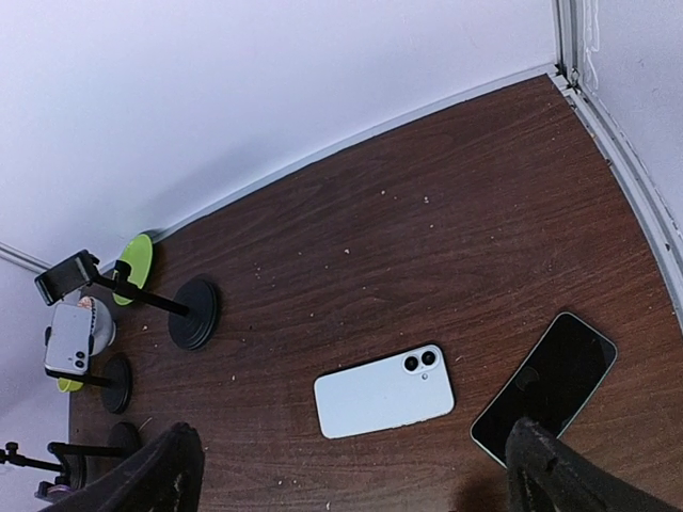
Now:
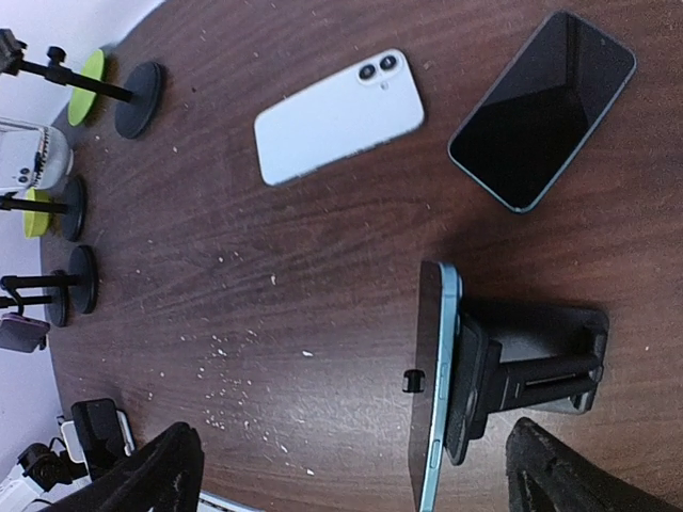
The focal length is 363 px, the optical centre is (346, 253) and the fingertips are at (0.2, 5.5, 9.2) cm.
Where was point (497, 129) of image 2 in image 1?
[508, 417]
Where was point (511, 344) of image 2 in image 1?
out of view
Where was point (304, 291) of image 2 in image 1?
out of view
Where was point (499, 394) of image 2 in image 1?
out of view
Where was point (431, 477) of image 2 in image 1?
out of view
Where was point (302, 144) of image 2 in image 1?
[356, 412]
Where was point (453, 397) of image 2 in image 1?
out of view
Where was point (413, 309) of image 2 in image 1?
out of view
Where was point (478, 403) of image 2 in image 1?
out of view
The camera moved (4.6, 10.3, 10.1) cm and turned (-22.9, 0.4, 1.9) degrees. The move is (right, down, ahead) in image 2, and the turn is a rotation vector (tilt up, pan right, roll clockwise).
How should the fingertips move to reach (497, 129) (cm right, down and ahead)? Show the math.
Same point in image 1: (508, 417)
Lens distortion: too large to triangulate
Depth ≈ 21.5 cm
Right of the camera ≈ 10.0 cm
Down from the camera ≈ -8.1 cm
Offset = (right, down, depth) - fingertips = (10.0, -8.1, 21.5) - (0.2, 5.5, 9.2) = (9.8, -13.6, 12.3) cm
Between the fingers? no
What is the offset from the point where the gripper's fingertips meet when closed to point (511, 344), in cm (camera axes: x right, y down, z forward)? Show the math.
Same point in image 1: out of view, so can't triangulate
Depth ≈ 20.9 cm
Right of the camera ≈ 10.5 cm
Down from the camera ≈ 5.8 cm
Offset = (right, down, depth) - fingertips = (10.5, 5.8, 20.9) - (0.2, 5.5, 9.2) = (10.3, 0.3, 11.7) cm
Between the fingers? no
